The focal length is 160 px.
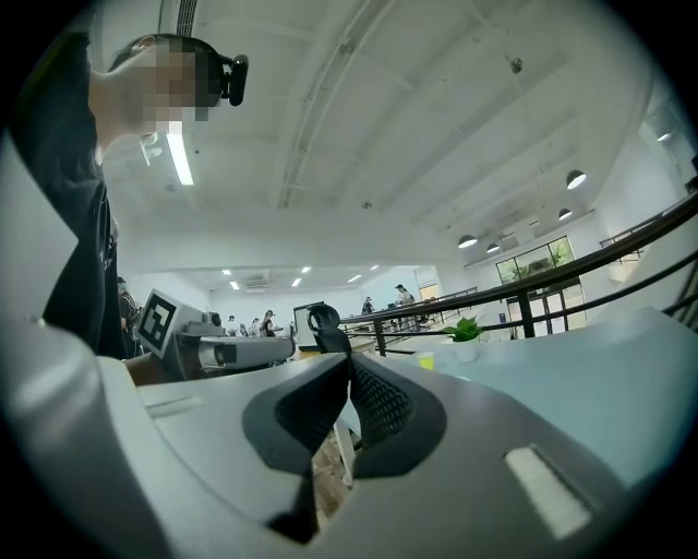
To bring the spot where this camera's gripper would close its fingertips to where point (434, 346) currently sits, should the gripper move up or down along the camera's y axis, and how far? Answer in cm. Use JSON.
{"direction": "down", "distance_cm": 41.5}

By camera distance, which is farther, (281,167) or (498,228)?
(498,228)

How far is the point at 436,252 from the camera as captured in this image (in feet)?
18.294

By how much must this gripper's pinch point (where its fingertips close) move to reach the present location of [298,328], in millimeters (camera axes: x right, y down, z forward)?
(-541, 525, 1587)

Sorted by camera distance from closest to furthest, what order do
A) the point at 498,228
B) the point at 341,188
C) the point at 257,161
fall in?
the point at 257,161, the point at 341,188, the point at 498,228

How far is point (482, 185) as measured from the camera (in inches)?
134.65

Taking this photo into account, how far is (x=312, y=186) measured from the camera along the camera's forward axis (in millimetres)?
3078

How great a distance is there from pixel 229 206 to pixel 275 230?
106.7 cm

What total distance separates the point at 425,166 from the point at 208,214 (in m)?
4.498

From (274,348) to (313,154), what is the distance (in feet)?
10.099

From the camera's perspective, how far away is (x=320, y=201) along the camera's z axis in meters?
3.595

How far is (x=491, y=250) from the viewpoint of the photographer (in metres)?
4.906

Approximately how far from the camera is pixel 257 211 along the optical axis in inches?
117.51

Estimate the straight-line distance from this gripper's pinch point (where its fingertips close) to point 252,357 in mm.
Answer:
115

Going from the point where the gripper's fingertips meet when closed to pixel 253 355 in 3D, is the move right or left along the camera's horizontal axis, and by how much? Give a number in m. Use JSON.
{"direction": "left", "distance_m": 0.097}

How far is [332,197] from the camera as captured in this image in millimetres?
3524

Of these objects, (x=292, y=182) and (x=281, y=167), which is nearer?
(x=281, y=167)

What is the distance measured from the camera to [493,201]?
3.909m

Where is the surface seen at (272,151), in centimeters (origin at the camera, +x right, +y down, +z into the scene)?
(-116.3, -186.1, 202.8)

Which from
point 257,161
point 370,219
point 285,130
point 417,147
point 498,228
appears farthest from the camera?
point 498,228

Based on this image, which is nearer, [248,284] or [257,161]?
[257,161]

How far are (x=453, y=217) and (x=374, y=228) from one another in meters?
2.956

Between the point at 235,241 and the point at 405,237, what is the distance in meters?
4.434

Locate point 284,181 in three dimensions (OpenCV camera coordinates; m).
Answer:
(-1.145, -1.632, 2.587)

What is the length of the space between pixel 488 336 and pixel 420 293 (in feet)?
13.758

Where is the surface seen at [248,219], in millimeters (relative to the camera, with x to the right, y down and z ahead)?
(-1982, -1067, 2871)

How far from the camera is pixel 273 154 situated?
2.085m
